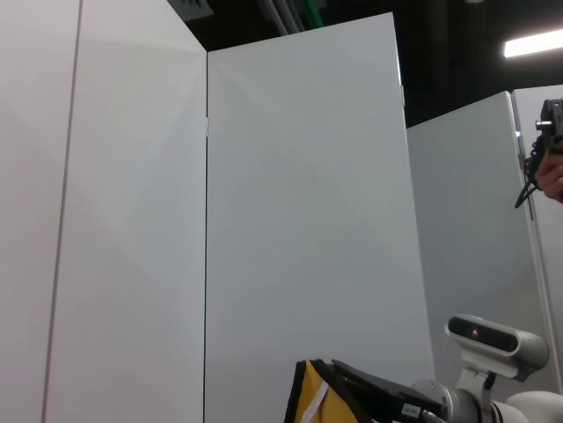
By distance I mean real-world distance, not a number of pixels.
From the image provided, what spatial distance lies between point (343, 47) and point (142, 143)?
16.56 inches

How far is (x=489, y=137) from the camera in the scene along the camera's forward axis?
49.54 inches

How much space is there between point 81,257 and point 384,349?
19.21 inches

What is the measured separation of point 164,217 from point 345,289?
32.5cm

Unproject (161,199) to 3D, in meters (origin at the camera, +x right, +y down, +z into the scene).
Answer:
(-0.186, -0.023, 0.875)

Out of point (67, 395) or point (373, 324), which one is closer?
point (67, 395)

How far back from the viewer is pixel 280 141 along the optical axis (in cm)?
100.7

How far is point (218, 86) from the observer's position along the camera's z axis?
1073 millimetres

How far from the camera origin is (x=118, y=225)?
29.94 inches

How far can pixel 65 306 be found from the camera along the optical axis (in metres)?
0.643

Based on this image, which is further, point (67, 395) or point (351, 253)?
point (351, 253)

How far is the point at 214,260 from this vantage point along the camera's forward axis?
982 mm

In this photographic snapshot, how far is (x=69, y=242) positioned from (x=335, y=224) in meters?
0.451

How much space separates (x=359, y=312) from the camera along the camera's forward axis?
89.2 centimetres

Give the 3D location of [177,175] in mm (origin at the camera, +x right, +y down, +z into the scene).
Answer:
(-172, -67, 935)

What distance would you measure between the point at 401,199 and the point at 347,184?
0.316ft

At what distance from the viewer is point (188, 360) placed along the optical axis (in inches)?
34.62

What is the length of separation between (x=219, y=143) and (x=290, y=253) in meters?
0.263

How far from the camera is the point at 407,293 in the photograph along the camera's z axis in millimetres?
883

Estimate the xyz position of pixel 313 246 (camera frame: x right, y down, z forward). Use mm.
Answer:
(67, 57, 942)
